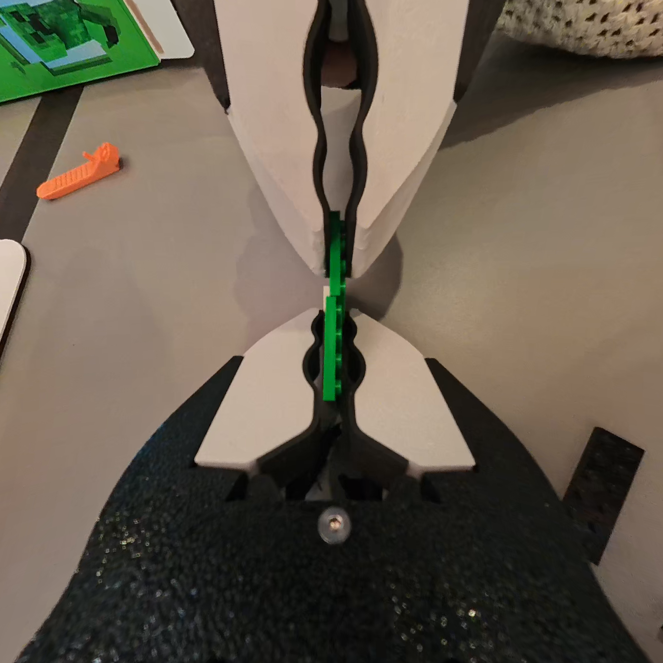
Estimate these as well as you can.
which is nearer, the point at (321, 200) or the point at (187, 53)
the point at (321, 200)
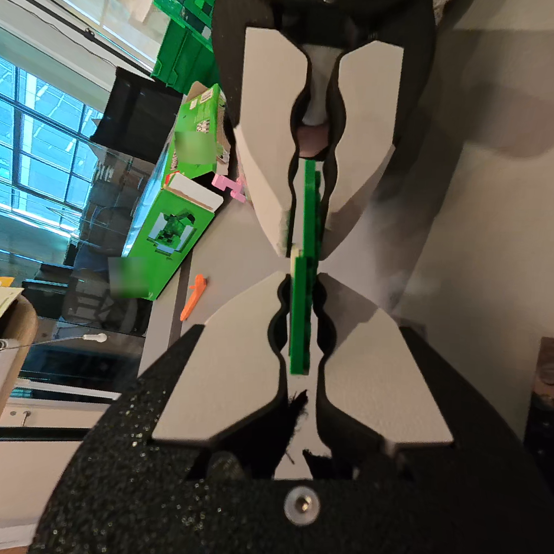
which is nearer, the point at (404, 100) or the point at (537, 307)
the point at (537, 307)
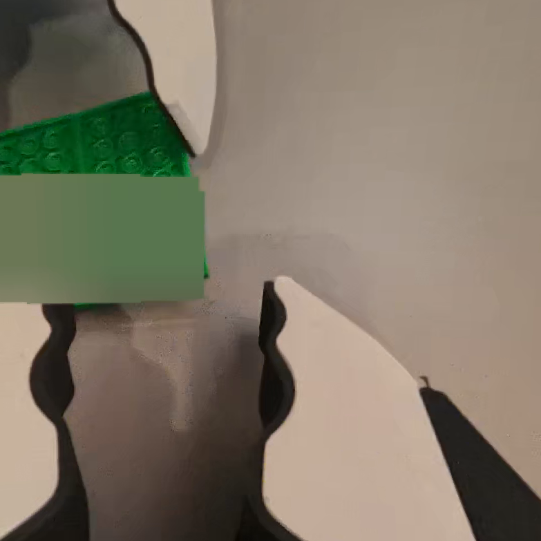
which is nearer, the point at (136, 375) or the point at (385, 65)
the point at (136, 375)
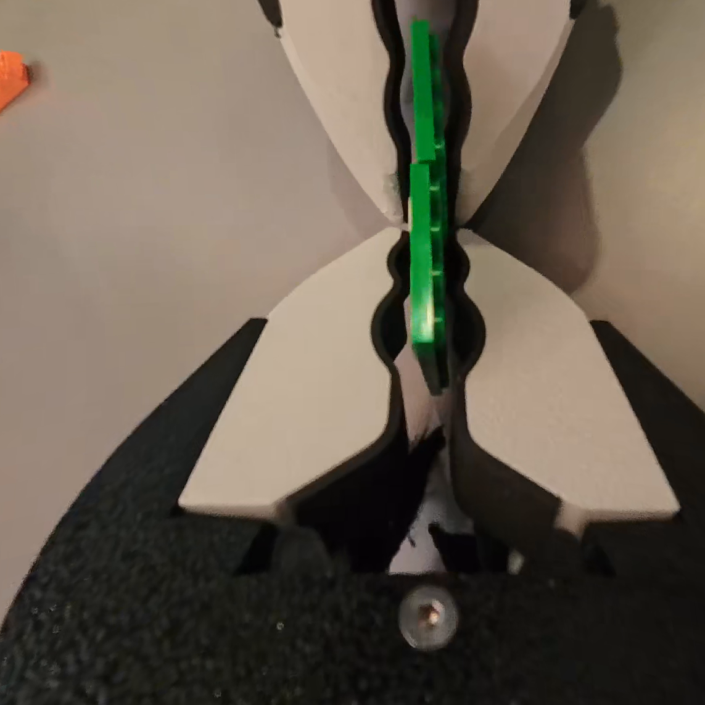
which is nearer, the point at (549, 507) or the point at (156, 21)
the point at (549, 507)
